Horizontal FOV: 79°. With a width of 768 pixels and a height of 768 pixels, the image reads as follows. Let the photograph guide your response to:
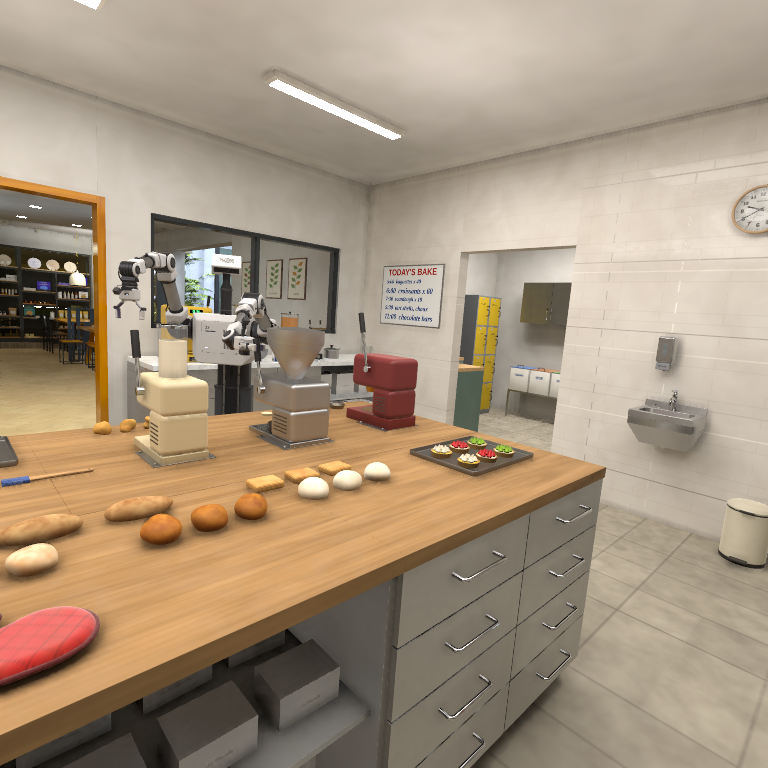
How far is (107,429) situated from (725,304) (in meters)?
3.727

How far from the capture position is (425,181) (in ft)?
16.520

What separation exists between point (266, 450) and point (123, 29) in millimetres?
2762

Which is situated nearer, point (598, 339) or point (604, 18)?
point (604, 18)

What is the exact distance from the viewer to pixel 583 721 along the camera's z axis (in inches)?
66.80

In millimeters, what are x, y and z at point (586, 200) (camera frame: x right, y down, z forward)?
(1658, -1502, 3821)

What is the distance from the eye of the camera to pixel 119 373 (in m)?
4.072

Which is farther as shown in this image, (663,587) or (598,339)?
(598,339)

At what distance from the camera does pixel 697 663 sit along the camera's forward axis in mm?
2041

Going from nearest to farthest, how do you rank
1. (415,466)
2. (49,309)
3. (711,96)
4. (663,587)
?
(415,466), (663,587), (711,96), (49,309)

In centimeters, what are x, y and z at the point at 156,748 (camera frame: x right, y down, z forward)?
(-46.7, 74.8, 95.7)

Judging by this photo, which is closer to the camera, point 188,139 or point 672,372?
point 672,372

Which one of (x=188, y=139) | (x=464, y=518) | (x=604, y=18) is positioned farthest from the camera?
(x=188, y=139)

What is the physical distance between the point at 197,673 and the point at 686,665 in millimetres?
2049

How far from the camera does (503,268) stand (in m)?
7.671

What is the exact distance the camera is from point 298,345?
1.705 m

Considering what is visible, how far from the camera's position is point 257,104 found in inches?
141.97

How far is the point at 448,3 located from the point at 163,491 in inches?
101.34

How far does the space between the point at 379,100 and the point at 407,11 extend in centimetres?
103.3

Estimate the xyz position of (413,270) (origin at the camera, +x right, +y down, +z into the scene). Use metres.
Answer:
(0.329, -1.266, 5.205)

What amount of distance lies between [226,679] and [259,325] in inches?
65.20

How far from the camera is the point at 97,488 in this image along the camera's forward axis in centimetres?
124.2

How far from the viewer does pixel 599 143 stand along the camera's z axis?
146.66 inches
